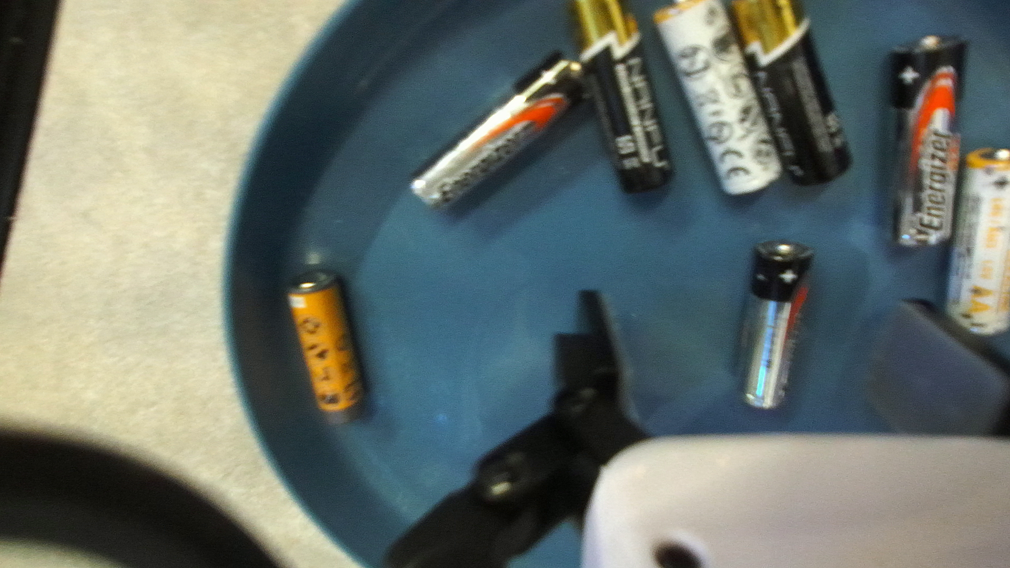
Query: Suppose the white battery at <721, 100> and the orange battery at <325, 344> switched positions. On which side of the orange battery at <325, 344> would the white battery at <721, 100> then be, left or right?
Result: left
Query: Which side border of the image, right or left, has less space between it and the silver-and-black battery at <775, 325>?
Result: right
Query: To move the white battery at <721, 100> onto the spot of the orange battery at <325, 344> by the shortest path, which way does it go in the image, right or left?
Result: left
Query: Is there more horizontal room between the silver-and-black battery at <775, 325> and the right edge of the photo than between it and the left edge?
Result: no
